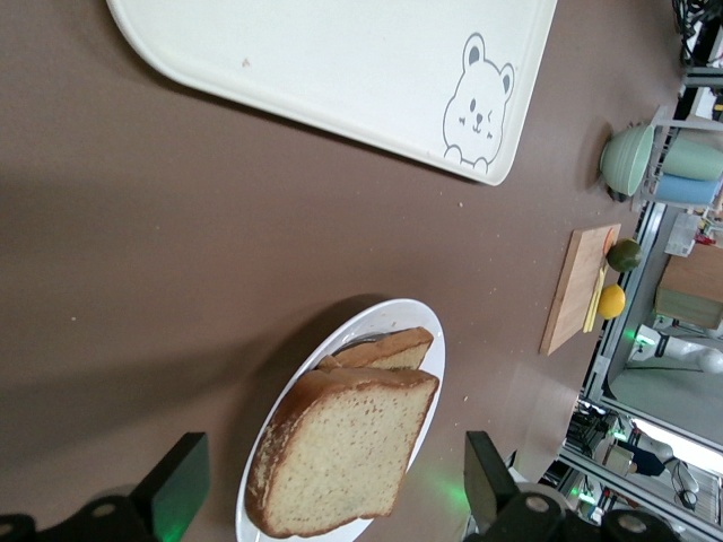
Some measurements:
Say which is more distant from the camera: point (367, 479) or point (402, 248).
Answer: Point (402, 248).
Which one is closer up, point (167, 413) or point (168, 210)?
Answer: Point (168, 210).
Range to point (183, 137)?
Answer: Around 19.6 cm.
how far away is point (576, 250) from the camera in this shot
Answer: Around 75.6 cm.
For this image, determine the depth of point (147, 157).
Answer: Around 18.7 cm.
